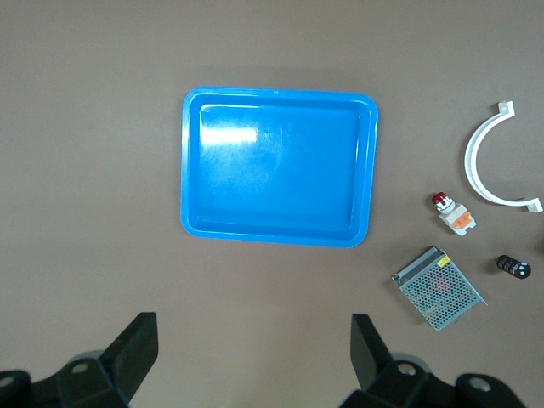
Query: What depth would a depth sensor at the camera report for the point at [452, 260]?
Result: 24 inches
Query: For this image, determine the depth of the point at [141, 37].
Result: 23 inches
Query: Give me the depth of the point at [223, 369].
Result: 26 inches
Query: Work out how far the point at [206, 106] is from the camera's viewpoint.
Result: 23 inches
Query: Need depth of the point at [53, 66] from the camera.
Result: 23 inches
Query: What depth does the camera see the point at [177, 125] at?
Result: 24 inches
